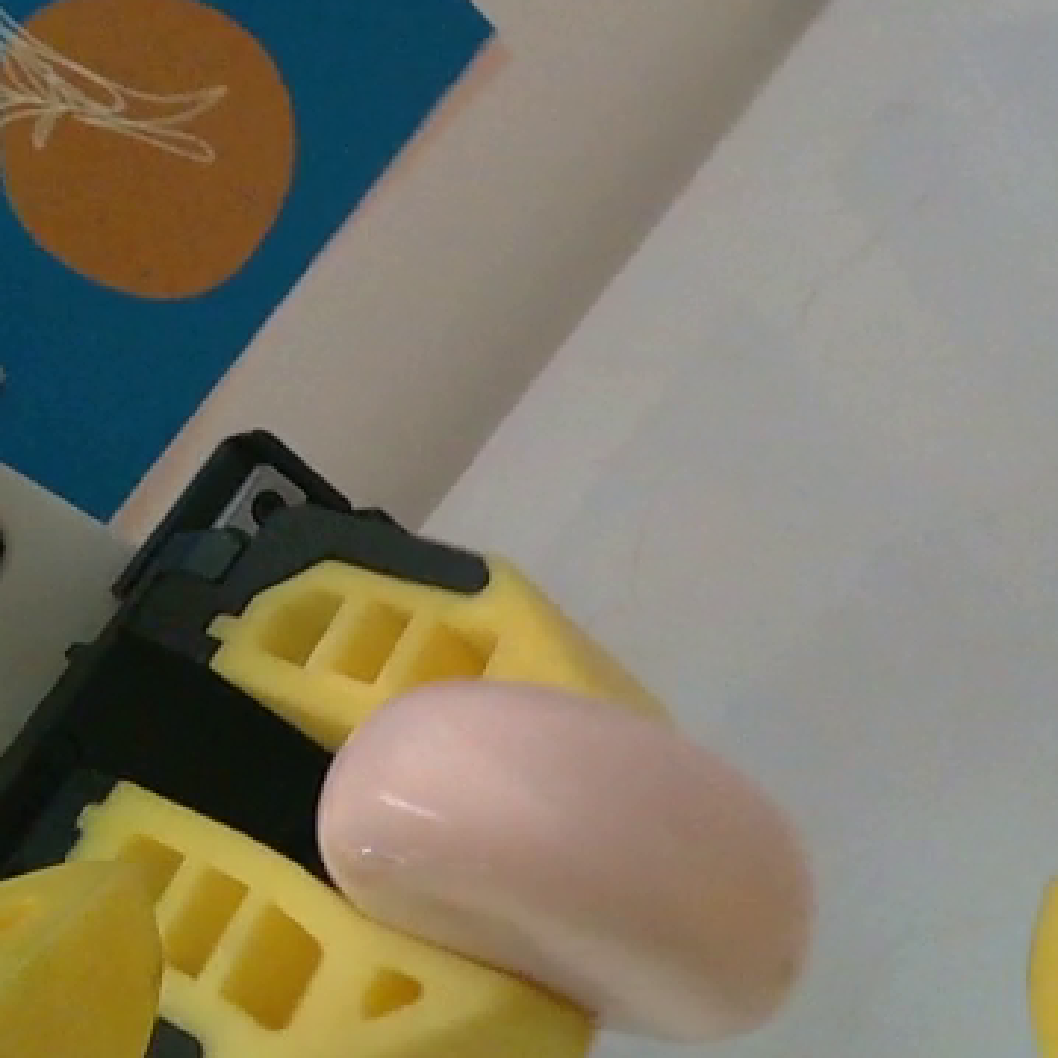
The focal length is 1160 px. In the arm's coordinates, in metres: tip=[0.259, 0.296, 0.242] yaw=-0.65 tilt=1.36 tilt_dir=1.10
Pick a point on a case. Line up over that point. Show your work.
Case: at (617, 835)
Going straight down, the gripper lands at: (595, 924)
Error right in the image ≈ 0.004 m
Error up in the image ≈ 0.006 m
Image right, in the arm's axes = (cos(yaw), sin(yaw)) = (cos(-0.65), sin(-0.65)) = (0.796, -0.605)
Image up, in the arm's axes = (-sin(yaw), cos(yaw)) = (0.605, 0.796)
Move = error right × image right + error up × image up = 0.004 × (0.796, -0.605) + 0.006 × (0.605, 0.796) = (0.007, 0.002) m
Goal = tip + move = (0.259, 0.296) + (0.007, 0.002) = (0.266, 0.298) m
Distance to move = √(0.007² + 0.002²) = 0.007 m
Lined up before the move (within 0.02 m)? 0.007 < 0.02, so yes
